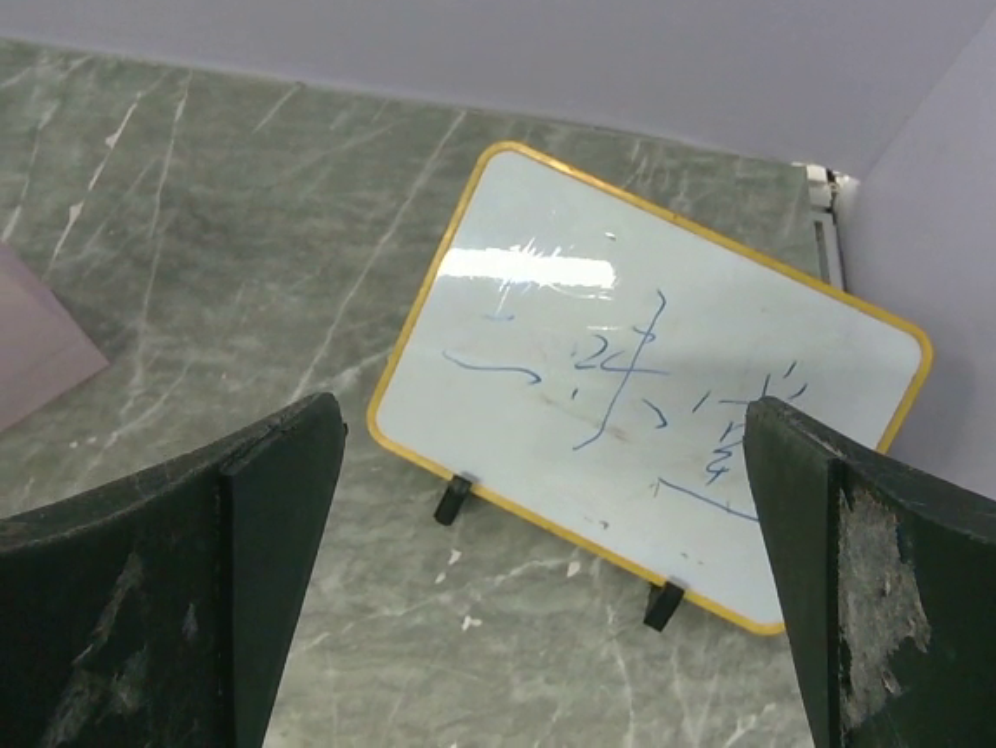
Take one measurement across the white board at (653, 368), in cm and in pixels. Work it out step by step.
Real size ≈ 20.9 cm
Endpoints: (570, 538), (718, 236)
Size in the image = √((718 − 570)² + (538 − 236)²) = 336 px
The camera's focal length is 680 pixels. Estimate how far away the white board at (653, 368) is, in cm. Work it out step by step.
Distance from the camera = focal length × real size / size in the image = 680 × 20.9 / 336 = 42.3 cm
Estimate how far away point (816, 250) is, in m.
0.604
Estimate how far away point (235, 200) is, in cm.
54.1
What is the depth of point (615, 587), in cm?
44.4
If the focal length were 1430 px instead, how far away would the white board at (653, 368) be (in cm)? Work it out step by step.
Distance from the camera = focal length × real size / size in the image = 1430 × 20.9 / 336 = 88.9 cm
